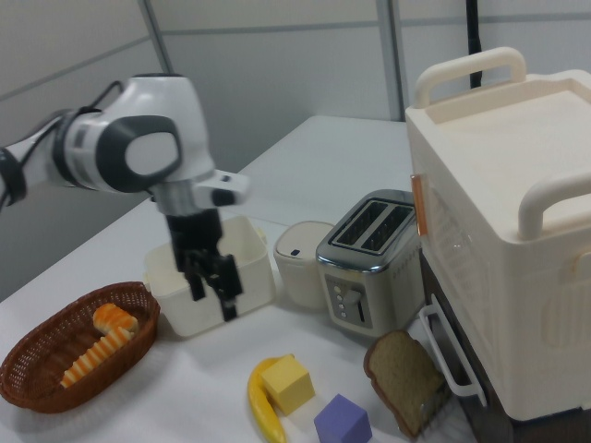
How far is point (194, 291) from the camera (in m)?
0.866
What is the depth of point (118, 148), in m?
0.630
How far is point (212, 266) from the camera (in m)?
0.778
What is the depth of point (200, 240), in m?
0.763
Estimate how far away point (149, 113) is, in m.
0.669
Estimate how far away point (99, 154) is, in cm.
62.8
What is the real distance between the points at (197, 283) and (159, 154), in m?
0.269
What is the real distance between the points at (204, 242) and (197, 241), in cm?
1.0
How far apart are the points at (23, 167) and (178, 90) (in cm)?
20.5
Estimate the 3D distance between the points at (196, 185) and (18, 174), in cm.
20.8
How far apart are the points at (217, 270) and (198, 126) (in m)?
0.193
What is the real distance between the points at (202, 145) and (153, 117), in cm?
8.5
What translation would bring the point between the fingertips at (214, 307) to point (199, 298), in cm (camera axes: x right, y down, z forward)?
-2.9, -1.0, 3.1
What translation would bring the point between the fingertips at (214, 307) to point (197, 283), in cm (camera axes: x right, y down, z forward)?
-3.1, -3.3, 2.4
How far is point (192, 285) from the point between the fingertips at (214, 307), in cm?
5.2
